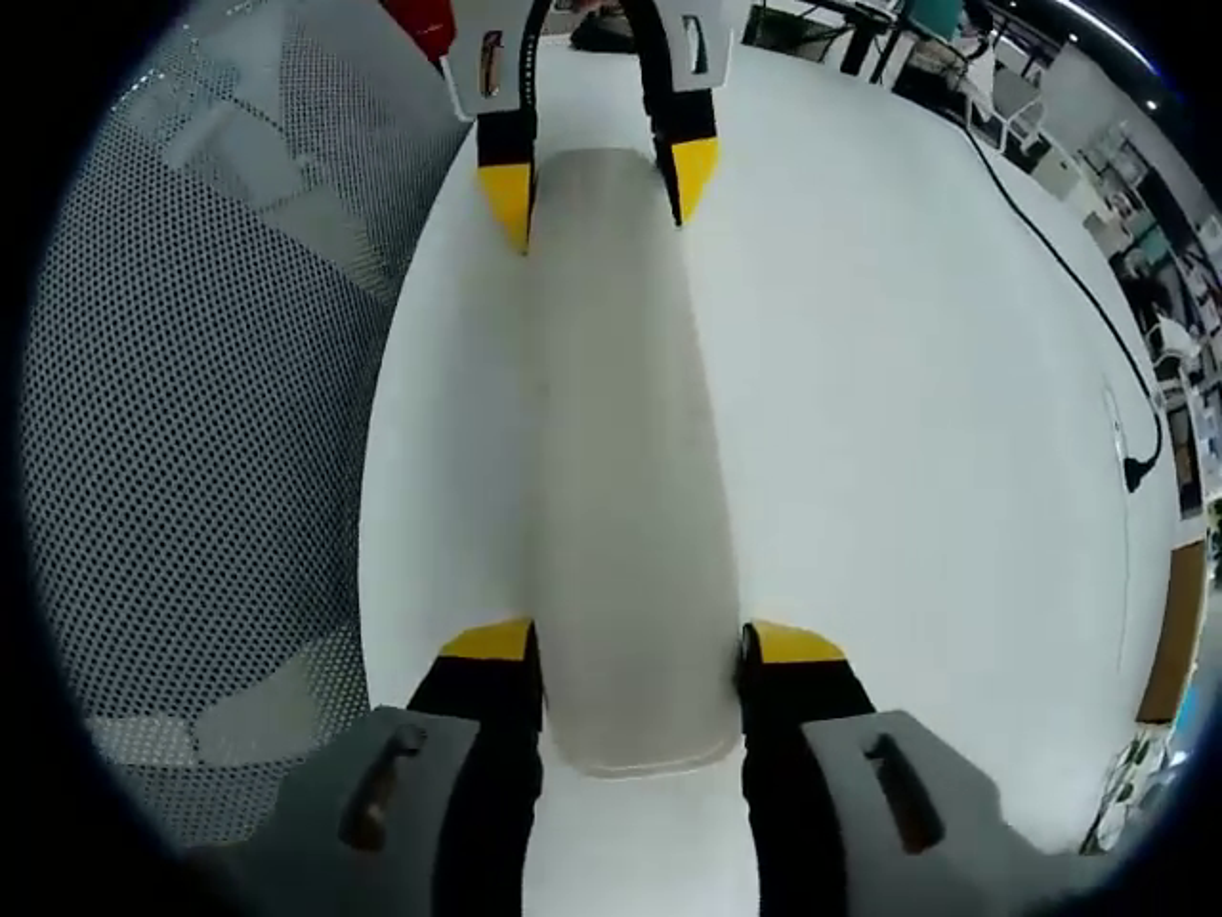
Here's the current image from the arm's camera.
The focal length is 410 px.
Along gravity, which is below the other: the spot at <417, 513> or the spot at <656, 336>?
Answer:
spot at <417, 513>
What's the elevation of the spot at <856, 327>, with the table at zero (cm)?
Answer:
0.0
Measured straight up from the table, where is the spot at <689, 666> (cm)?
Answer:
3.4
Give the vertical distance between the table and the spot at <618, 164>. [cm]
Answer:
3.9
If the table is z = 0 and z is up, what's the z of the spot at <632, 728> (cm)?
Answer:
3.4
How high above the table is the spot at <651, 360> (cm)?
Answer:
3.7
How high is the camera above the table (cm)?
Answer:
13.6
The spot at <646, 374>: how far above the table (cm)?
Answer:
3.8
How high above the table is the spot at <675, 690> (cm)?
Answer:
3.4
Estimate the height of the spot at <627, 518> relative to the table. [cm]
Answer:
3.7
